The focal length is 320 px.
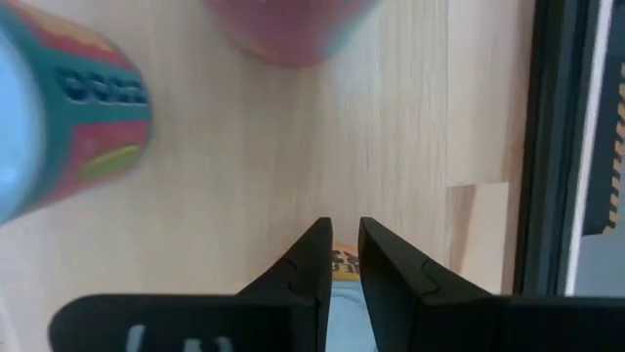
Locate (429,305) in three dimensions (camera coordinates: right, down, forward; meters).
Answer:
(0.019, 0.022, 0.054)

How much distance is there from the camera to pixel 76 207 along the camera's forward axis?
0.137 metres

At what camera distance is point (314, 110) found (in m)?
0.143

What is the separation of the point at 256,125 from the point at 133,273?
0.291ft

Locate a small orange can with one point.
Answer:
[339, 263]

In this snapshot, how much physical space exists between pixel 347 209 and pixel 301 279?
0.298ft

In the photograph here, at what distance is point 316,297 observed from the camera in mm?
60

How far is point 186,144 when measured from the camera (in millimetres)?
138

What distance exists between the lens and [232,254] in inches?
5.88

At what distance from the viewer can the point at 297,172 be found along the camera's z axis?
14.7 cm

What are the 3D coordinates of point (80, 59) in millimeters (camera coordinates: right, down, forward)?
(-69, -35, 92)

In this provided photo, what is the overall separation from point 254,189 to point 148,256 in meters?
0.058

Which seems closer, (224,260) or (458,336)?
(458,336)

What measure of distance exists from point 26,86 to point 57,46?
0.060 ft

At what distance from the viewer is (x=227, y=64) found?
0.440ft

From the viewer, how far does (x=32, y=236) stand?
0.136m

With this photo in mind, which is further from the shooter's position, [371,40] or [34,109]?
[371,40]

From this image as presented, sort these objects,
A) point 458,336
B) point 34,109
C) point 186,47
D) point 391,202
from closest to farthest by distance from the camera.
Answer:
point 458,336, point 34,109, point 186,47, point 391,202
